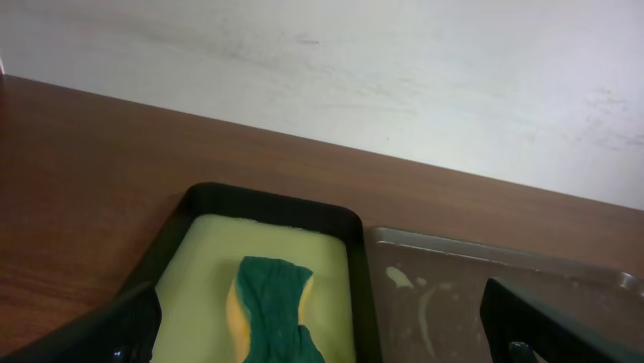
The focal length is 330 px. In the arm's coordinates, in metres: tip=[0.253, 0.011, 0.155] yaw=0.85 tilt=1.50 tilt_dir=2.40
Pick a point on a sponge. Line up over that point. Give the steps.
Sponge: at (272, 286)
Spot straight below the gripper: below the image
Offset right in the image: about -0.010 m
Offset up in the image: about 0.123 m
Image right, in the arm's axes = (cos(yaw), sin(yaw)) = (cos(0.85), sin(0.85)) = (0.660, 0.751)
Image up, in the arm's axes = (-sin(yaw), cos(yaw)) = (-0.751, 0.660)
Move = offset right * image right + offset up * image up = -0.010 * (0.660, 0.751) + 0.123 * (-0.751, 0.660) = (-0.099, 0.074) m
New position = tip + move = (0.253, 0.011) + (-0.099, 0.074) = (0.154, 0.085) m
Distance to move = sqrt((-0.099)^2 + 0.074^2) = 0.124 m
Lined up already (within 0.02 m)? 0.124 >= 0.02, so no
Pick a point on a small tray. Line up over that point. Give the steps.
Small tray: at (430, 327)
Spot straight below the gripper: below the image
Offset right in the image: about 0.143 m
Offset up in the image: about 0.132 m
Image right, in the arm's axes = (cos(yaw), sin(yaw)) = (cos(0.85), sin(0.85)) = (0.660, 0.751)
Image up, in the arm's axes = (-sin(yaw), cos(yaw)) = (-0.751, 0.660)
Move = offset right * image right + offset up * image up = 0.143 * (0.660, 0.751) + 0.132 * (-0.751, 0.660) = (-0.005, 0.195) m
New position = tip + move = (0.253, 0.011) + (-0.005, 0.195) = (0.248, 0.206) m
Distance to move = sqrt((-0.005)^2 + 0.195^2) = 0.195 m
Lined up already (within 0.02 m)? 0.195 >= 0.02, so no
